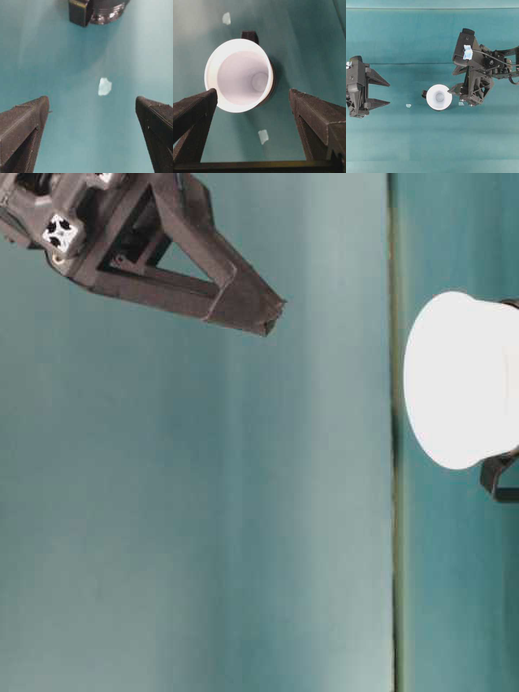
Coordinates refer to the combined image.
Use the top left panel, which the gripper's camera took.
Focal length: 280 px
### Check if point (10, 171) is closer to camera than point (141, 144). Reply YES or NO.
YES

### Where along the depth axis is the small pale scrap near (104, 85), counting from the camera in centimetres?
27.4

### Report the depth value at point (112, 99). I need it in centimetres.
26.9

